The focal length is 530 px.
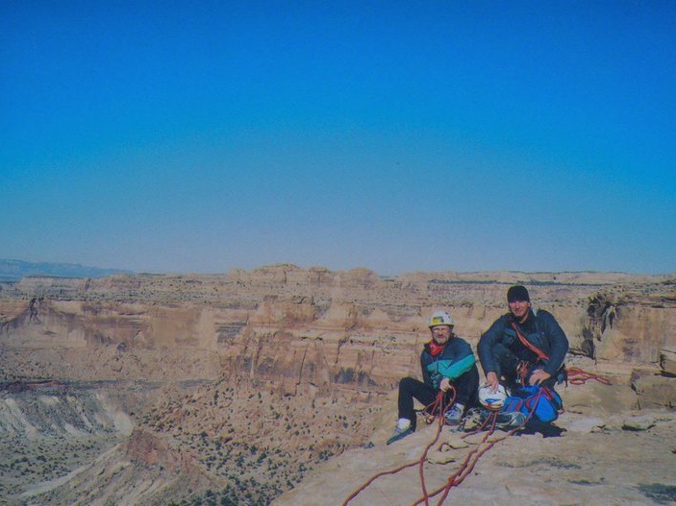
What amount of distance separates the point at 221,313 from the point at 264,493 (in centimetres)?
4335

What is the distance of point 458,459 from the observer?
707cm

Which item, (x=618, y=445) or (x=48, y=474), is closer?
(x=618, y=445)

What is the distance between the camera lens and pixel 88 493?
32943 mm

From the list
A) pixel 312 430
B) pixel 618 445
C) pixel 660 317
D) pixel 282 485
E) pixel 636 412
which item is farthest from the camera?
pixel 312 430

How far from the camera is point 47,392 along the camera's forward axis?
184 ft

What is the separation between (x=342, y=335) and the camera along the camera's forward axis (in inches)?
1823

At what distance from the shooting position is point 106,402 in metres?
57.7

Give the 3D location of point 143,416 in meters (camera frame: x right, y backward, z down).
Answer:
(-14.74, -40.62, 12.44)

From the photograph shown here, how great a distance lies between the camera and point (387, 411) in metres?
14.5

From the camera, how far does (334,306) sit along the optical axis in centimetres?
4877

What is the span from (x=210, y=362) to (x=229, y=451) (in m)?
35.3

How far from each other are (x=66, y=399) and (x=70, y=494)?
2500 cm

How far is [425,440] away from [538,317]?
2.79 m

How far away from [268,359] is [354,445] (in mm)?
14376

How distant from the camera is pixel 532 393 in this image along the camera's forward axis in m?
8.10

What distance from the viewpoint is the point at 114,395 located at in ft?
194

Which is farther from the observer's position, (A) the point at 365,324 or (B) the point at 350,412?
(A) the point at 365,324

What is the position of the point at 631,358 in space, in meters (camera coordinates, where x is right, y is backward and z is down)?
(13.85, -24.62, 5.00)

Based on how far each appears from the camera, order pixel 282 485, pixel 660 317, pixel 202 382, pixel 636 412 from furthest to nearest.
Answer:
pixel 202 382
pixel 282 485
pixel 660 317
pixel 636 412

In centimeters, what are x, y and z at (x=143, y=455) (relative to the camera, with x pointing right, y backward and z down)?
(-1278, -3522, 1338)

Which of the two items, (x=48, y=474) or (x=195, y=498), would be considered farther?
(x=48, y=474)

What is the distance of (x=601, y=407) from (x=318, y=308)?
55564 mm
